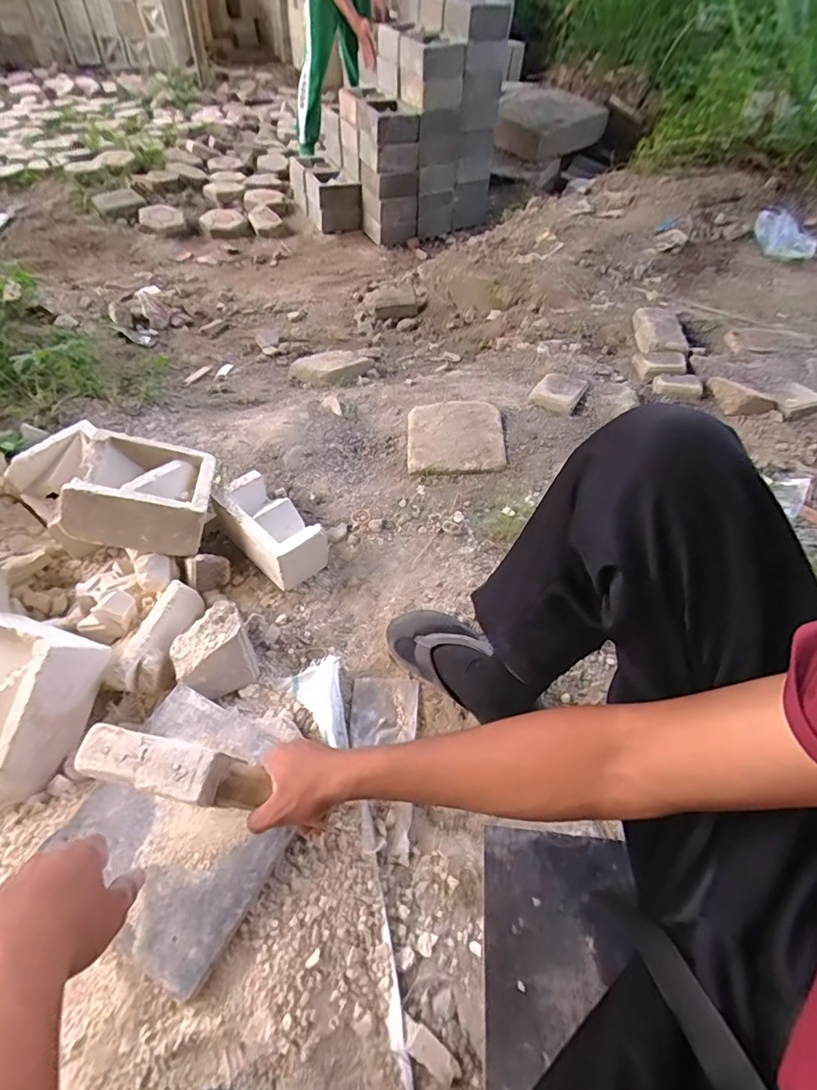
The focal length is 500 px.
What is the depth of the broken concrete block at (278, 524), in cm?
89.3
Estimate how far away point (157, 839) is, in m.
0.589
